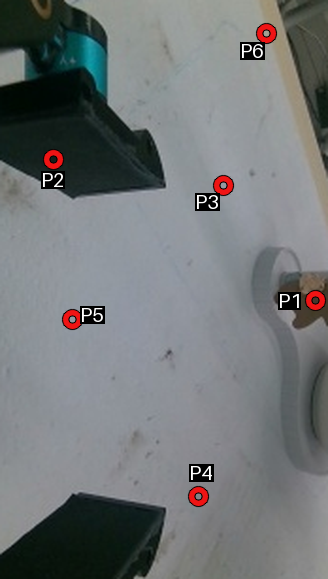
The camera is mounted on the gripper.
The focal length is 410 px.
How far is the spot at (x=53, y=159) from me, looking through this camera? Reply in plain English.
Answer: It's roughly 8.4 cm from the lens.
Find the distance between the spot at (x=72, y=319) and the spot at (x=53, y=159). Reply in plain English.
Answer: They're about 11.7 cm apart.
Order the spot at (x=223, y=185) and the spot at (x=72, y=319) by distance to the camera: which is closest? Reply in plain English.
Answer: I'd say the spot at (x=72, y=319).
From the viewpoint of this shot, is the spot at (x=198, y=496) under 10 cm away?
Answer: Nope
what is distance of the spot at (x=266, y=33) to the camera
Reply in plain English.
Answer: Looks like 32.9 cm.
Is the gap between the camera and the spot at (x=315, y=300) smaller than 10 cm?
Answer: Nope
